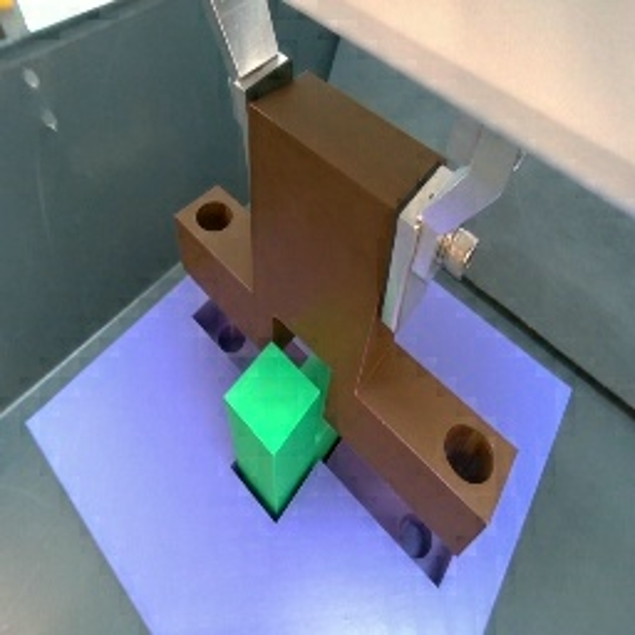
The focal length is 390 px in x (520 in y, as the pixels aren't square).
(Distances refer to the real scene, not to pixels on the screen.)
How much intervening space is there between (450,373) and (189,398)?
15.9 cm

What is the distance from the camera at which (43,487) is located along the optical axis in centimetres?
24.7

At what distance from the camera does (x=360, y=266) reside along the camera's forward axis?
4.95 inches

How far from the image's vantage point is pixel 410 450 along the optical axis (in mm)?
150

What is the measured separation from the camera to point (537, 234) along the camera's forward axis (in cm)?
31.8

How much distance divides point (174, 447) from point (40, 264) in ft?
0.494

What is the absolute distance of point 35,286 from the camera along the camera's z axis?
0.269 m

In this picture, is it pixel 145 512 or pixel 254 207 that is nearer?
pixel 254 207

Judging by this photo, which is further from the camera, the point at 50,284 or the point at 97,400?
the point at 50,284

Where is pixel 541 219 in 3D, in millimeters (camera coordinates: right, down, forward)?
(190, -60, 316)

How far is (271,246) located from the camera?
0.511 feet

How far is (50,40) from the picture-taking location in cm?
23.4

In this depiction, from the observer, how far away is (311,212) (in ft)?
0.429

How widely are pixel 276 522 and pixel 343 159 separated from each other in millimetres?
159

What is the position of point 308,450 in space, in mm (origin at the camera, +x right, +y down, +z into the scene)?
(-1, 51, 196)

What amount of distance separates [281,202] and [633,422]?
0.317m

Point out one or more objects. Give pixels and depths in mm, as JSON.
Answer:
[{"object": "green block", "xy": [279, 427], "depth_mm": 161}]

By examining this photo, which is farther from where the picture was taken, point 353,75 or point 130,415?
point 353,75
